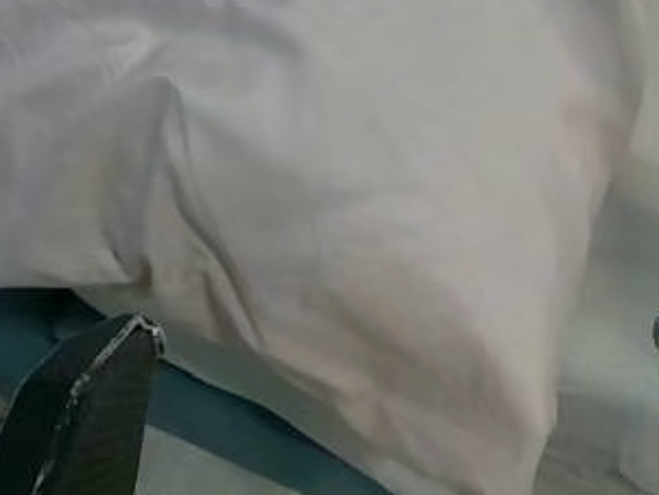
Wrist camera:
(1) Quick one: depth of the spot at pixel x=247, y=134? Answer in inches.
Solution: Maybe 12.7 in.
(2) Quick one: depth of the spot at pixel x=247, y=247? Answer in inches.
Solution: Maybe 13.2 in.
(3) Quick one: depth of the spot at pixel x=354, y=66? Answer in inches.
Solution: Maybe 12.9 in.
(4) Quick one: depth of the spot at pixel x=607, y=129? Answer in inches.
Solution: Maybe 15.2 in.
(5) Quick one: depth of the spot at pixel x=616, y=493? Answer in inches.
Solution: Maybe 17.2 in.
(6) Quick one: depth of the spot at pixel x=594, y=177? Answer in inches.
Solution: Maybe 14.7 in.
